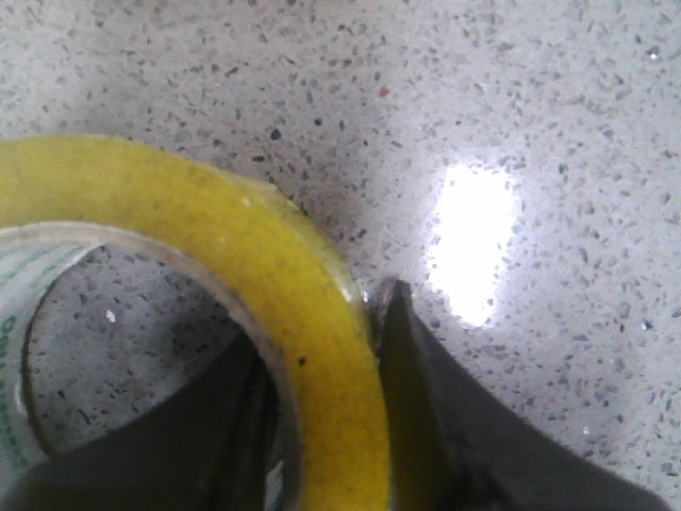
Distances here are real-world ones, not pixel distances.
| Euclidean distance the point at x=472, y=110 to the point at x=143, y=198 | 84 millimetres |
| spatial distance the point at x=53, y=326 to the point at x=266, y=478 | 83 millimetres |
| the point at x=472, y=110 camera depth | 133 millimetres |
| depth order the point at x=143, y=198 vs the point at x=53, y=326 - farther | The point at x=53, y=326 |
